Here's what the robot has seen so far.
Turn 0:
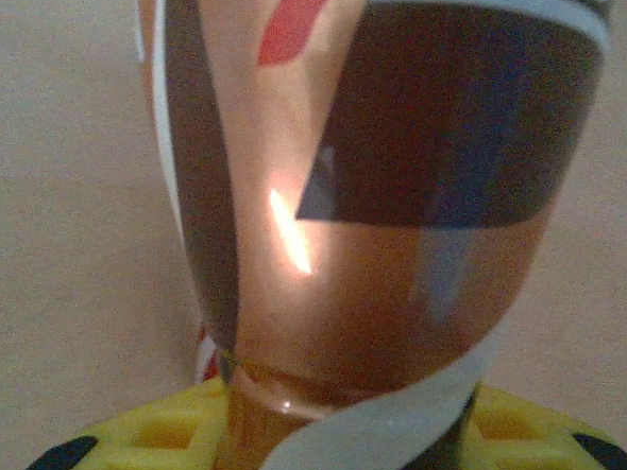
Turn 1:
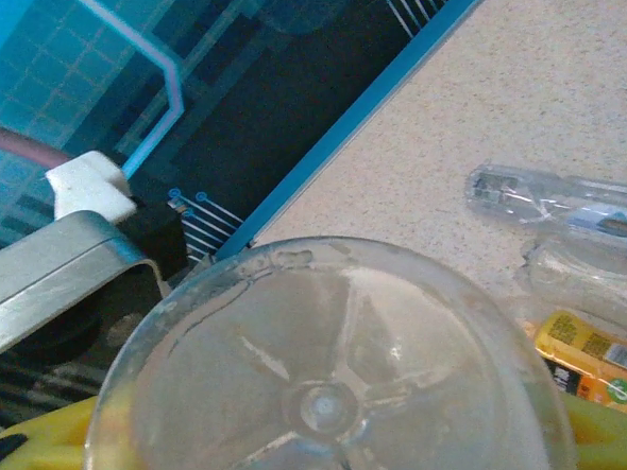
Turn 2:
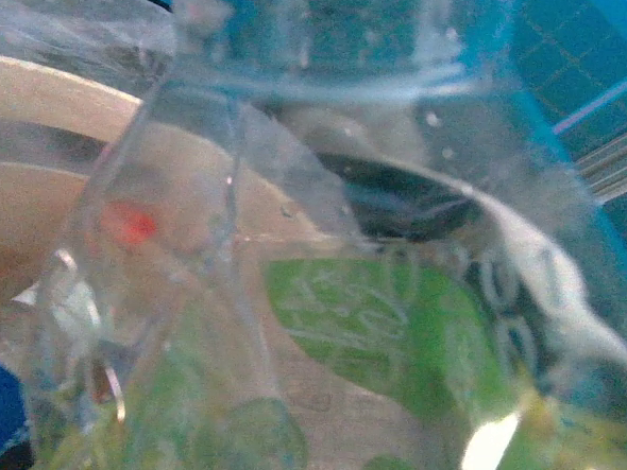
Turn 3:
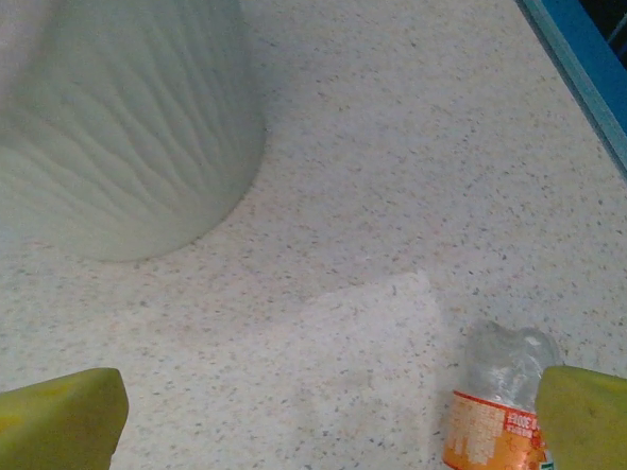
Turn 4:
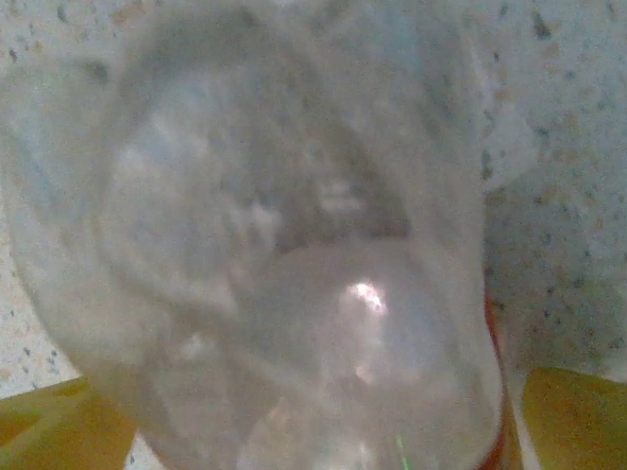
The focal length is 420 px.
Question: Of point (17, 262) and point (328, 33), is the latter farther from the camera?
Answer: no

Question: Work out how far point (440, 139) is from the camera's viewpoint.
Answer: approx. 8.0cm

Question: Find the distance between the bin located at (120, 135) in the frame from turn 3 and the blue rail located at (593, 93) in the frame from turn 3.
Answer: approx. 38.8cm

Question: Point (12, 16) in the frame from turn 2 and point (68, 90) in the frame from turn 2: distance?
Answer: approx. 2.6cm

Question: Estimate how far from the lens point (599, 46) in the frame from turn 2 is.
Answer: approx. 30.8cm

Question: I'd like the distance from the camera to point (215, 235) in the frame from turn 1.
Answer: approx. 76.1cm

